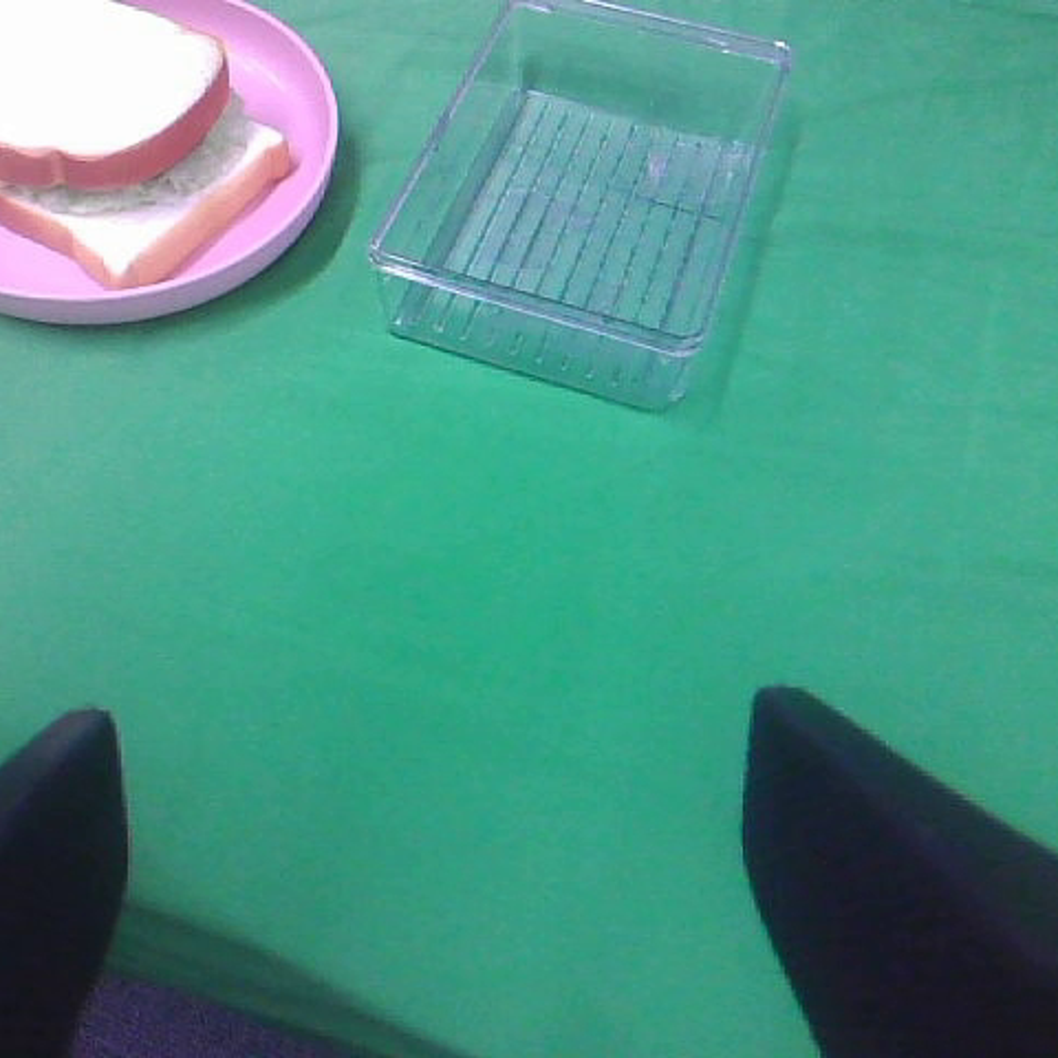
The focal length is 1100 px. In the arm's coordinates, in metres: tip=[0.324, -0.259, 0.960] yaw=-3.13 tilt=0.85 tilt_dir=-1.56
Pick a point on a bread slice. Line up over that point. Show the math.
Bread slice: at (80, 93)
Going straight down, the gripper lands at: (397, 962)
Error right in the image ~ -0.135 m
Error up in the image ~ 0.333 m
Image right, in the arm's axes = (cos(yaw), sin(yaw)) = (cos(-3.13), sin(-3.13)) = (-1.000, -0.012)
Image up, in the arm's axes = (-sin(yaw), cos(yaw)) = (0.012, -1.000)
Move = error right * image right + error up * image up = -0.135 * (-1.000, -0.012) + 0.333 * (0.012, -1.000) = (0.139, -0.331) m
Goal = tip + move = (0.324, -0.259) + (0.139, -0.331) = (0.463, -0.590) m
Length of the move = sqrt(0.139**2 + (-0.331)**2) = 0.359 m
Lined up before the move (within 0.02 m)? 0.359 >= 0.02, so no
